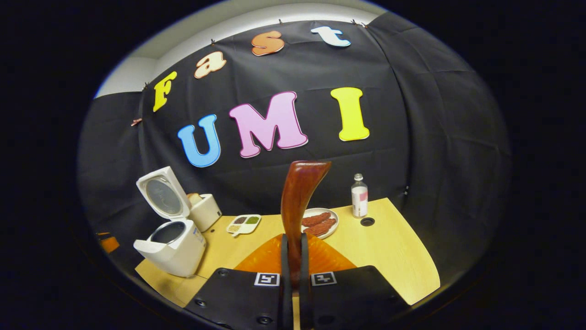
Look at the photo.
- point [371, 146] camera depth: 66 cm
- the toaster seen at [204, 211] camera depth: 64 cm
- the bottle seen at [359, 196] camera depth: 47 cm
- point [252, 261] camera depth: 8 cm
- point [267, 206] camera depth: 80 cm
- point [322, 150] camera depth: 69 cm
